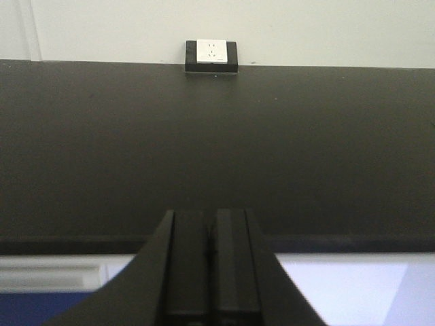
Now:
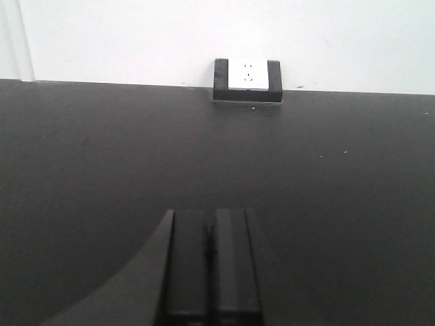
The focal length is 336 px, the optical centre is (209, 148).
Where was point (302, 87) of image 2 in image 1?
[254, 63]
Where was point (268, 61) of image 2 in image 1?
[227, 42]
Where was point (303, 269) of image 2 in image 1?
[236, 149]
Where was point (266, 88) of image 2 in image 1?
[225, 62]
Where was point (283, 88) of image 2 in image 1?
[239, 63]
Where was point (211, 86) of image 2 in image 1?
[184, 62]
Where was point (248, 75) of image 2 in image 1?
[211, 52]
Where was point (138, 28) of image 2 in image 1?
[125, 16]
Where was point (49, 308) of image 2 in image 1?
[89, 164]
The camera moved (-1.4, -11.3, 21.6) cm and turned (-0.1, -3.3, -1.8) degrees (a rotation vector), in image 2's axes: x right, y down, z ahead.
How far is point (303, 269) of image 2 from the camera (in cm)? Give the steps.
Match in image 1: (236, 149)
Lens distortion: small
Without the rotation = (236, 149) rotated by (0.1, 3.3, 1.8) degrees = (256, 150)
Disparity in y = 150 - 269 = -119 px
Pixels from centre = 150 - 148 = 2 px
Depth = (focal length · move down - pixels from centre · move ahead) / disparity = (336 · (-11.3) - 2 · 21.6) / (-119) = (-3796.8 - 43.2) / (-119) = -3840 / (-119) = 32.3 cm
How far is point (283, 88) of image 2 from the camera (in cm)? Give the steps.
Match in image 1: (239, 63)
Lens distortion: small
Without the rotation = (239, 63) rotated by (0.1, 3.3, 1.8) degrees = (261, 63)
Disparity in y = 63 - 88 = -25 px
Pixels from centre = 63 - 148 = -85 px
Depth = (focal length · move down - pixels from centre · move ahead) / disparity = (336 · (-11.3) - (-85) · 21.6) / (-25) = (-3796.8 - (-1836)) / (-25) = -1960.8 / (-25) = 78.4 cm
